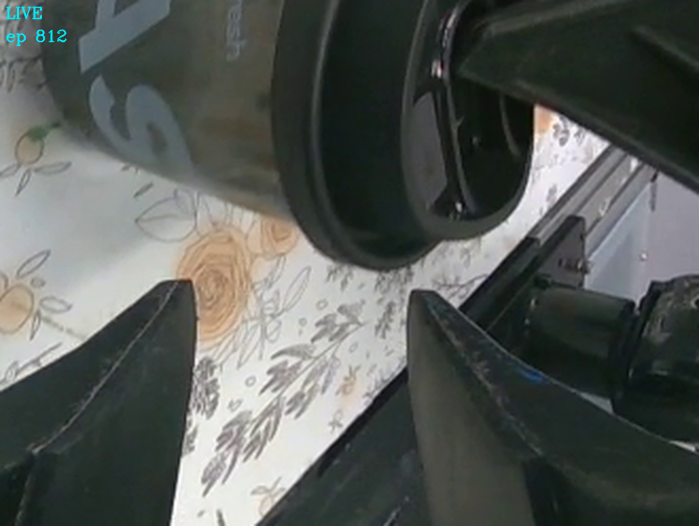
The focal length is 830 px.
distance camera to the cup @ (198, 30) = 6.3 inches
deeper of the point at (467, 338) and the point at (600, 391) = The point at (600, 391)
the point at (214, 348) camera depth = 11.3 inches
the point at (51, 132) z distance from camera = 8.3 inches
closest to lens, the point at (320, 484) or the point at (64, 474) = The point at (64, 474)
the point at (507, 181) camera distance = 7.5 inches
